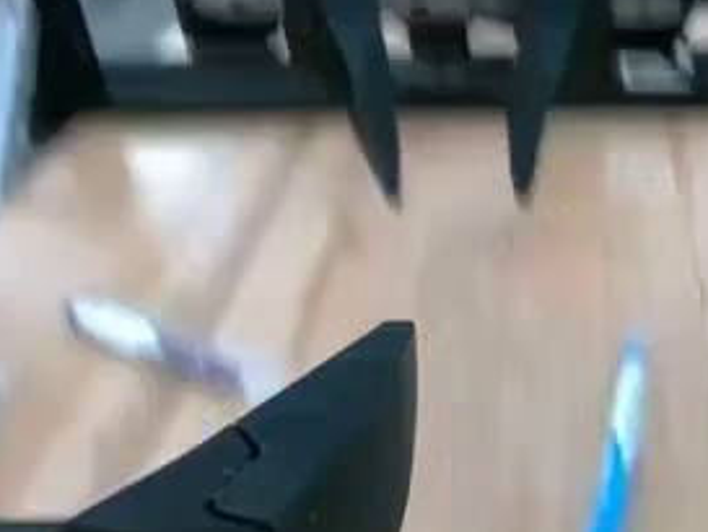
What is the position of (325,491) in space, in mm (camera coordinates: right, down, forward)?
(-2, 18, 71)

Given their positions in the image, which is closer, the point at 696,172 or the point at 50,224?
the point at 696,172

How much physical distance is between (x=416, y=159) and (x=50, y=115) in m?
0.28

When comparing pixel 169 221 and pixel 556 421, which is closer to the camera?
pixel 556 421

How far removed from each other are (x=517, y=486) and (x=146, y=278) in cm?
24.0

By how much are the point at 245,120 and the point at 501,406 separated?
0.34 m

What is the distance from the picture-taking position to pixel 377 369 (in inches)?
3.53

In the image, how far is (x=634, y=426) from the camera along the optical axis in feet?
1.07

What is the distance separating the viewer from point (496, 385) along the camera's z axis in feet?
1.20

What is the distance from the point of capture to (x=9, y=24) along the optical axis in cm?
58.4

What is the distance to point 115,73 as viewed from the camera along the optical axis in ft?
2.20

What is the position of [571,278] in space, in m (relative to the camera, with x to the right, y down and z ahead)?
(0.110, 0.007, 0.416)

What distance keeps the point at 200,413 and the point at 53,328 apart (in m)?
0.11

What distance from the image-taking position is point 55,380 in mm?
415

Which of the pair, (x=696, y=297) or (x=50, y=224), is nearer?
(x=696, y=297)

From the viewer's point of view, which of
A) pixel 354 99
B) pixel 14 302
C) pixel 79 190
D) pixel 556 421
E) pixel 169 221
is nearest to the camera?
pixel 354 99

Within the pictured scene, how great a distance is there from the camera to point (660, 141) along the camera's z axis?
1.687ft

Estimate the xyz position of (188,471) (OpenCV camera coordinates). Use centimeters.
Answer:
(-1.3, 1.6, 7.0)

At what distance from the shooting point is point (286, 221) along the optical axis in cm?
49.8

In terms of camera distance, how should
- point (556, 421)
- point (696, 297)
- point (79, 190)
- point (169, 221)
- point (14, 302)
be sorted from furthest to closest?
point (79, 190)
point (169, 221)
point (14, 302)
point (696, 297)
point (556, 421)

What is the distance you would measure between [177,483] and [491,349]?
32.7cm

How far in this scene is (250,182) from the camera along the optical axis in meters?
0.54

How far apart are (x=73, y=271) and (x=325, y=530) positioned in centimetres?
44.3
